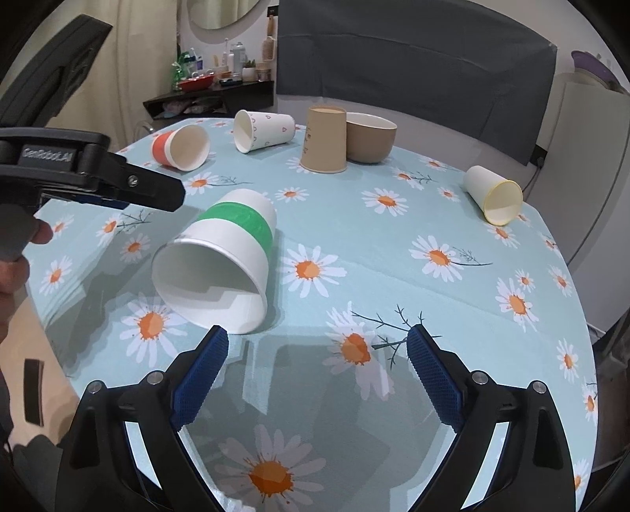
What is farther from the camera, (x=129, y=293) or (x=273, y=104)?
(x=273, y=104)

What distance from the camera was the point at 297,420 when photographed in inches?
4.59

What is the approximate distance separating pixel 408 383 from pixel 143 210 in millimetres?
326

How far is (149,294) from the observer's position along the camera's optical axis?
0.165 meters

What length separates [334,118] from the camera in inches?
10.68

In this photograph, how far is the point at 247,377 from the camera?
0.132m

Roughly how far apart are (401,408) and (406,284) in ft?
0.336

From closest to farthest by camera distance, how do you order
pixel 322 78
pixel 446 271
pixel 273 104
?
1. pixel 446 271
2. pixel 322 78
3. pixel 273 104

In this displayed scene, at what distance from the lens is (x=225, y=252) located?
0.373ft

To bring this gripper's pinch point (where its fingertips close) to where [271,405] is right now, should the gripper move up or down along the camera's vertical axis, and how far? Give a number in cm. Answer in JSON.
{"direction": "down", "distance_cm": 4.7}

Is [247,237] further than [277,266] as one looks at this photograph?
No

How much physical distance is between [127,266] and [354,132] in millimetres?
327

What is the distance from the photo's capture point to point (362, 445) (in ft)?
0.352

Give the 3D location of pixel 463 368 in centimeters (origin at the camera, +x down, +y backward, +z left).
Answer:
(4.0, -7.3, -5.7)

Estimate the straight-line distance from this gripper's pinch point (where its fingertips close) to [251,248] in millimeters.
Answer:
57

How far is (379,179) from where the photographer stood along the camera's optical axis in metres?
0.326

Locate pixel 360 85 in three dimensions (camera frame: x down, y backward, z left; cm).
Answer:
(-70.8, -77.0, -18.3)

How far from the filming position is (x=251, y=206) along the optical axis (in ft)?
0.519

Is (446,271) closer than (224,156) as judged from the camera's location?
Yes

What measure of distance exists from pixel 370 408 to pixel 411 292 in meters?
0.100

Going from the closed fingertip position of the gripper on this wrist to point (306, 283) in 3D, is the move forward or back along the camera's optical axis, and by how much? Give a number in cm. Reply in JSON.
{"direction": "forward", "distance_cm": 5.7}

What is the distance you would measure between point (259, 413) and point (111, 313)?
0.479 feet

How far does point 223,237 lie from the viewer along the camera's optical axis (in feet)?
0.392

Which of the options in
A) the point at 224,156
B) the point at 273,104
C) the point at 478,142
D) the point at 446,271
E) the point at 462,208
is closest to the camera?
the point at 446,271

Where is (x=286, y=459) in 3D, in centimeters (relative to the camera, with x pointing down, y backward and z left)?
(10.8, -9.9, 1.5)

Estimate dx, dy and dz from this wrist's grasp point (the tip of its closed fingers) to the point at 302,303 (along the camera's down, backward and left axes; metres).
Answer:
(-0.006, -0.045, 0.009)
